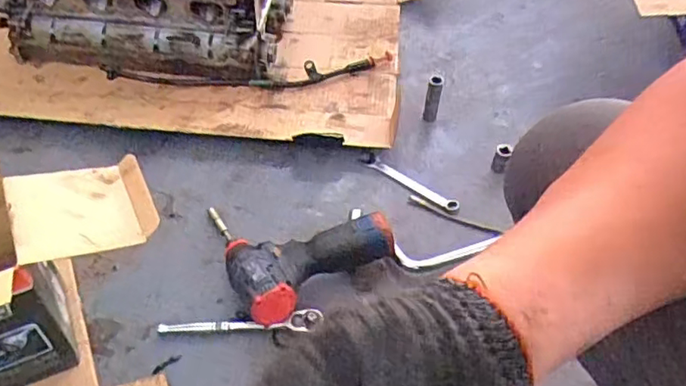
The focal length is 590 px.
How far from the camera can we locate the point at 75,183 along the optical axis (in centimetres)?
60.3

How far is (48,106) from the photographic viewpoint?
0.915m

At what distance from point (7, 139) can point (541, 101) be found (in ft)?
2.900

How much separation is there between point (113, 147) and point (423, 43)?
569 mm

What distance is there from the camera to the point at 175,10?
37.02 inches

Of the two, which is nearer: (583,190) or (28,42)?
(583,190)

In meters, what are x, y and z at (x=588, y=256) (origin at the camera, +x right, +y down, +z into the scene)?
(0.114, 0.029, 0.282)

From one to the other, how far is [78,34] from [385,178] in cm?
59.0

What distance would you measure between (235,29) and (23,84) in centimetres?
38.4

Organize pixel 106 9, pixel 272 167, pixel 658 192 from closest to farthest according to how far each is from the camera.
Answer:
pixel 658 192
pixel 272 167
pixel 106 9

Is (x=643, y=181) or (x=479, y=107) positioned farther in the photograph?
(x=479, y=107)

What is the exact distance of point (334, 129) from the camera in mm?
896

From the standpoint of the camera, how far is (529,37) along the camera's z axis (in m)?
1.127

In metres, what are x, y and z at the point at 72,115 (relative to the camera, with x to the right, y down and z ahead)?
(-0.421, -0.121, 0.895)

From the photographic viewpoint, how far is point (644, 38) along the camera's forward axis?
1091mm

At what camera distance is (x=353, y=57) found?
108.9 cm

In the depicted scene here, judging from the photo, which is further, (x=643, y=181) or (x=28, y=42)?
(x=28, y=42)

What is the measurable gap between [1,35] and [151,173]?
450 millimetres

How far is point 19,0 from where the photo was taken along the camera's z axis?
964mm

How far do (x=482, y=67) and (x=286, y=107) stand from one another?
0.348m

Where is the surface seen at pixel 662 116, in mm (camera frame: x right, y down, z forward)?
(169, -41, 321)

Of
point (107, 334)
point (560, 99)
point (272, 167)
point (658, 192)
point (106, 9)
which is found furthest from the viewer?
point (560, 99)

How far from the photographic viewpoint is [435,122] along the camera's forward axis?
0.943 m
